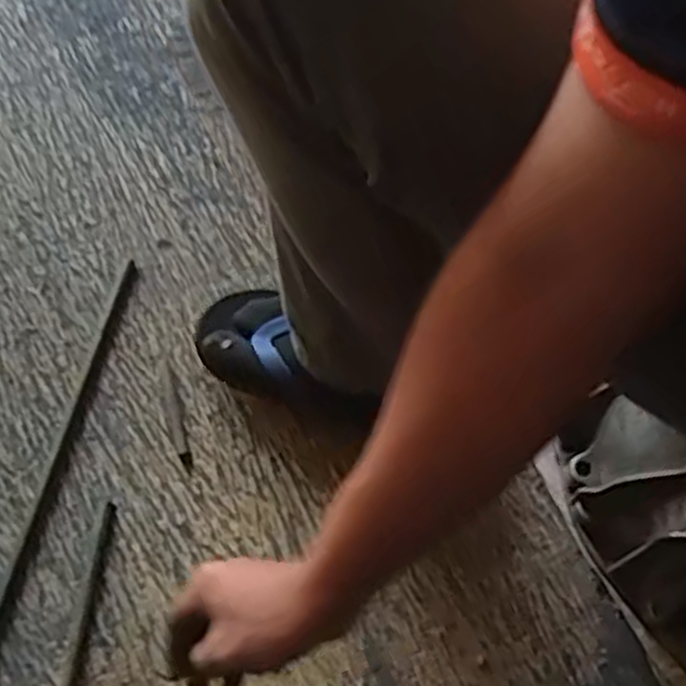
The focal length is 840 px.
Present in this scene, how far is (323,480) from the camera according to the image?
719mm

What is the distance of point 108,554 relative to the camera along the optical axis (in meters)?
0.686

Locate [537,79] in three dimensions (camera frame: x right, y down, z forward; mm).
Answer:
(86, -115, 376)

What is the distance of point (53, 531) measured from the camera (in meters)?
0.698

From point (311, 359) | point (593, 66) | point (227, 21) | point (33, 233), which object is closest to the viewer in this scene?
point (593, 66)

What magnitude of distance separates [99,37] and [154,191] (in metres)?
0.223

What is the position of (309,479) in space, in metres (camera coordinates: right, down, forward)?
(-0.029, 0.118, 0.718)

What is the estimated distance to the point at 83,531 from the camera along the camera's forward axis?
697 mm

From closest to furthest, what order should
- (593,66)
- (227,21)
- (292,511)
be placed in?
1. (593,66)
2. (227,21)
3. (292,511)

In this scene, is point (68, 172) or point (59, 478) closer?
point (59, 478)

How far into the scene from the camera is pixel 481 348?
366mm

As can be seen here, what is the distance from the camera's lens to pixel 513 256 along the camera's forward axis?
0.349m

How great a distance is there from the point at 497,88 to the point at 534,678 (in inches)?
18.27

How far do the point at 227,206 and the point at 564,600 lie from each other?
48.8 cm

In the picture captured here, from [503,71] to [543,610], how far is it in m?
0.452

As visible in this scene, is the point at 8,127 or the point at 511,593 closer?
the point at 511,593

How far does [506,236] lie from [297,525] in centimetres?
41.3

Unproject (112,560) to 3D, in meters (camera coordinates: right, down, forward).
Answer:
(-0.190, 0.179, 0.685)

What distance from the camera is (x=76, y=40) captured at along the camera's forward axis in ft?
3.123

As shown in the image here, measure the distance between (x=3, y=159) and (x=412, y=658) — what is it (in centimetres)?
63.4

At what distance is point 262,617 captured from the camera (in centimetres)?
45.8

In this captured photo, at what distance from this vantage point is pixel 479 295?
36.0 centimetres

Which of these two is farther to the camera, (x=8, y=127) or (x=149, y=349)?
(x=8, y=127)
